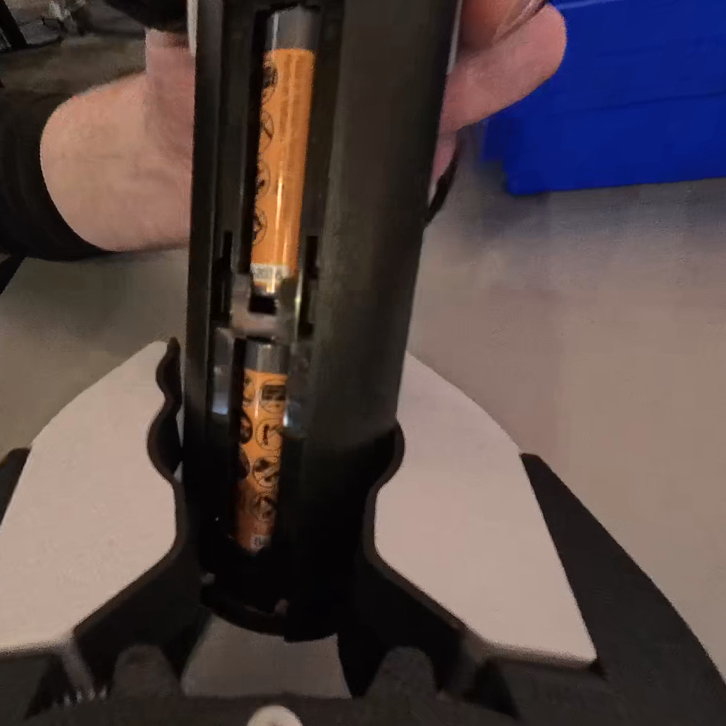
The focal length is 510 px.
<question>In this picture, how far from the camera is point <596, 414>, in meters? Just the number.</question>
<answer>0.237</answer>
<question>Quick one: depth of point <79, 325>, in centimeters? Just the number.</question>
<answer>29.6</answer>
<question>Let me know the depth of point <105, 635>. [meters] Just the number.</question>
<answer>0.058</answer>
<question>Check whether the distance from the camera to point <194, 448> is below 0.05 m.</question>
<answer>no</answer>
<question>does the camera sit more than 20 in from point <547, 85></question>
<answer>no</answer>
